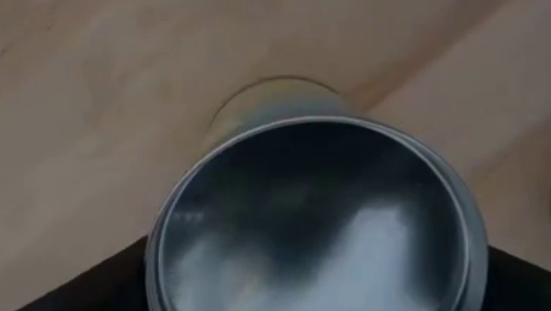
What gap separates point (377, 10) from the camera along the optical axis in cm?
17.0

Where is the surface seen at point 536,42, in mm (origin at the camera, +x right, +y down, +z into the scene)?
(100, -43, 176)

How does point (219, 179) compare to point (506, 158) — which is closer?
point (219, 179)

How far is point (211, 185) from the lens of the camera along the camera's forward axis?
9.0 centimetres

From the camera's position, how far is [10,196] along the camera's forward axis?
0.180 m

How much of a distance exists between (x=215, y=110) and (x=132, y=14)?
0.045 meters

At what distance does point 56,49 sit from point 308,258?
12.9cm

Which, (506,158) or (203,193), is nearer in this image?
(203,193)

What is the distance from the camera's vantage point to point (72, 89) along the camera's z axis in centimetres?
17.1

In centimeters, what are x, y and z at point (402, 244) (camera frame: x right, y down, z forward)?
(2.6, 1.8, 9.3)

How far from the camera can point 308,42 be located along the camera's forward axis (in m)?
0.172

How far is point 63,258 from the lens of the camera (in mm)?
187

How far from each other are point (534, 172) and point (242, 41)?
0.429 feet

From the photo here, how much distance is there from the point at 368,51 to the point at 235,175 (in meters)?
0.103

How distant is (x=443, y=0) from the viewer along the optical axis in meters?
0.171

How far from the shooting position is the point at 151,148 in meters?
0.178

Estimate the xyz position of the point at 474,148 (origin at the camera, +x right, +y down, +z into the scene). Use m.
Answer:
(0.081, -0.003, 0.185)

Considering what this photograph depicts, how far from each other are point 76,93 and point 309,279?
0.122 metres

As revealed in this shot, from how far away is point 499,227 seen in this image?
0.194 metres

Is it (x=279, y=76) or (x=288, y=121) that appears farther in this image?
(x=279, y=76)
